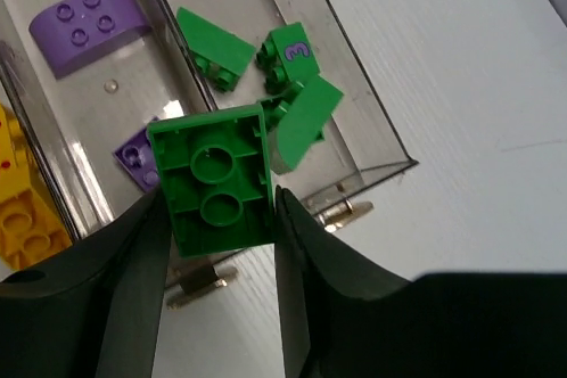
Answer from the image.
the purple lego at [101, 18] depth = 24.6 cm
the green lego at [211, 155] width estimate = 3.1 cm
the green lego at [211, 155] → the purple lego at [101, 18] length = 15.3 cm
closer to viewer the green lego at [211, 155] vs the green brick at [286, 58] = the green lego
